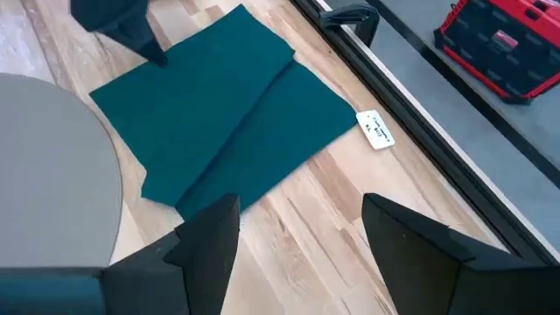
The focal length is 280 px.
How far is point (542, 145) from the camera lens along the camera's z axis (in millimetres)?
1275

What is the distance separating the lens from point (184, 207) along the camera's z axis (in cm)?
30.0

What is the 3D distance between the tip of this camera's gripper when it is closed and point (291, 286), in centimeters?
19.8

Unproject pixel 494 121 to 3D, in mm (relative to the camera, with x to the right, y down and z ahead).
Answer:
(1022, -177, 1319)

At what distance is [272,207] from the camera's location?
11.98 inches

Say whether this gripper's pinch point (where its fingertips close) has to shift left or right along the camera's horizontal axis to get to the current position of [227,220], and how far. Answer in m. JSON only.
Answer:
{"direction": "left", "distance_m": 0.025}

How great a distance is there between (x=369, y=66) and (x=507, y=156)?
128.0cm

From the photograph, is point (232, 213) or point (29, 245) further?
point (29, 245)

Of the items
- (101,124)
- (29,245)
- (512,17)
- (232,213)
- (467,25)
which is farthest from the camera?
(467,25)

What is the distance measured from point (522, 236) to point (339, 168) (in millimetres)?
198

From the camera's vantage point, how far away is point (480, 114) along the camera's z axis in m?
1.33

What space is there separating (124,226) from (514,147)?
62.33 inches

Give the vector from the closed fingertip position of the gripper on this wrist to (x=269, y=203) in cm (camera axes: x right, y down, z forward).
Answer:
(-2.0, 3.0, 19.7)

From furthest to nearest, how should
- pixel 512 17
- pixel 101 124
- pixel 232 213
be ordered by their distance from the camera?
1. pixel 512 17
2. pixel 101 124
3. pixel 232 213

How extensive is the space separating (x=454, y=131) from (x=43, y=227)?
147.4 centimetres

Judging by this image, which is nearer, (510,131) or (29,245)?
(29,245)

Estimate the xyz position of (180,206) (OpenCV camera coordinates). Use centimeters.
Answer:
(-10.3, 5.0, 30.0)

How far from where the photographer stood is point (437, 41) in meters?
1.44

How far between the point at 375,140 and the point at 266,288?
20.4cm

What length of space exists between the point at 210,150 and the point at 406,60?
4.687 feet

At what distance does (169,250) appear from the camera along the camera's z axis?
63 millimetres

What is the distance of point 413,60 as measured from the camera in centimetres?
144.4

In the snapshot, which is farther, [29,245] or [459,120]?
[459,120]

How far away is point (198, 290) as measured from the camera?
63 millimetres

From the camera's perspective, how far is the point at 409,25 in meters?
1.53

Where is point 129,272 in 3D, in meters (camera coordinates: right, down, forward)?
(-0.020, 0.016, 0.038)

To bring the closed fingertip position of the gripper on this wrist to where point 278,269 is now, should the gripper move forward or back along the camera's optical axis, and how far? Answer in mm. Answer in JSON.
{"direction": "forward", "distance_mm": 172}
